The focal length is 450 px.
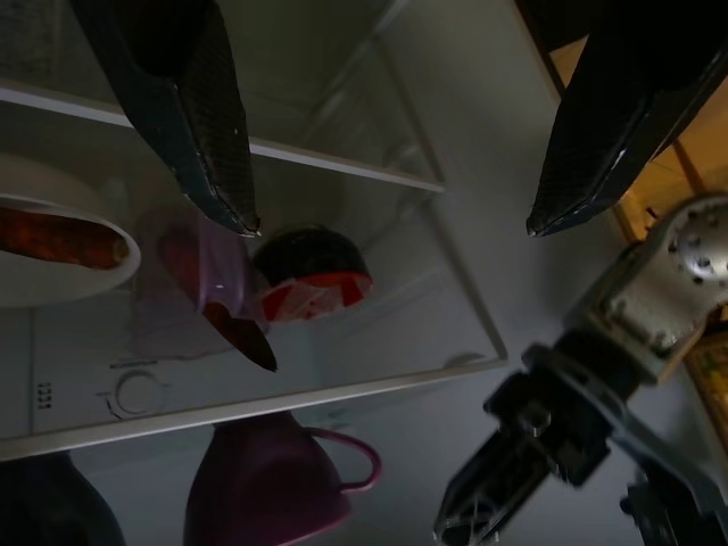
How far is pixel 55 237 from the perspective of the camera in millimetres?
280

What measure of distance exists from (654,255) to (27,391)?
0.521 meters

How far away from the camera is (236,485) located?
26.3cm

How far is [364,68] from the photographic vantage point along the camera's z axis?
20.46 inches

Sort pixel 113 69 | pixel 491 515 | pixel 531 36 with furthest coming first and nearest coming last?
pixel 531 36 → pixel 491 515 → pixel 113 69

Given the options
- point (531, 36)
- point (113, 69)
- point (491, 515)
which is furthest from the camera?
point (531, 36)

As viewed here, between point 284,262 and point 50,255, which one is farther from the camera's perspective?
point 284,262

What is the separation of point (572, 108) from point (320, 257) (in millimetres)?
330

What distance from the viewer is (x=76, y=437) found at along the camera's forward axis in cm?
20.6

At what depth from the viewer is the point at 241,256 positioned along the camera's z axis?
0.309m

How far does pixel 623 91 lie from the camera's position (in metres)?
0.072

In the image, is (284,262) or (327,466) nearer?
(327,466)

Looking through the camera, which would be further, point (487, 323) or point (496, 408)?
point (487, 323)

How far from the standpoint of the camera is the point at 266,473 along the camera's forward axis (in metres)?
0.267

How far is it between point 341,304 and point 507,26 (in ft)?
0.994

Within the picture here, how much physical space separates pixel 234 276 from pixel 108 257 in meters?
0.079

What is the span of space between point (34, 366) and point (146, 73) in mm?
475

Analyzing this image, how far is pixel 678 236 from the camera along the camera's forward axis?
0.234 meters

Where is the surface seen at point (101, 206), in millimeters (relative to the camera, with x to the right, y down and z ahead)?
(-149, -41, 254)

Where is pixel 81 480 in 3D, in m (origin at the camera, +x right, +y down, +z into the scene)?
(-0.136, 0.097, 0.214)

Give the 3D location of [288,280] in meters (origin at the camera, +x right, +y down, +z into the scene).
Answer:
(-0.067, 0.001, 0.396)

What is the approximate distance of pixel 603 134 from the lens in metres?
0.077

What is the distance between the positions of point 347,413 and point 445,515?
0.316 metres
